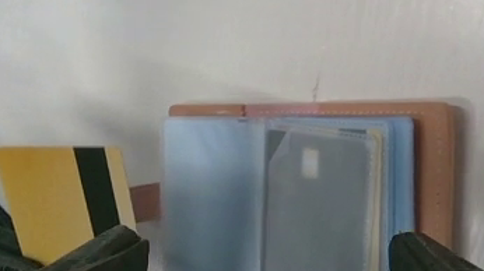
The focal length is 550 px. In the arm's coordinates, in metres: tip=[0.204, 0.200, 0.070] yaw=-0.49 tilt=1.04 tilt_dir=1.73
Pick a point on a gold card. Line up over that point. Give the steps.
Gold card: at (63, 204)
Where the gripper would land: (382, 212)
Gap right in the picture ≈ -0.100 m
Gap up in the picture ≈ -0.002 m
Picture right, in the arm's axes = (cos(yaw), sin(yaw)) = (cos(-0.49), sin(-0.49)) = (0.882, -0.471)
Picture up, in the arm's axes = (-sin(yaw), cos(yaw)) = (0.471, 0.882)
Move = gap right × picture right + gap up × picture up = -0.100 × (0.882, -0.471) + (-0.002) × (0.471, 0.882) = (-0.089, 0.045) m
Goal = tip + move = (0.204, 0.200) + (-0.089, 0.045) = (0.115, 0.245) m
Length of the move = √((-0.089)² + 0.045²) = 0.100 m
Lined up before the move (within 0.02 m)? 0.100 ≥ 0.02, so no
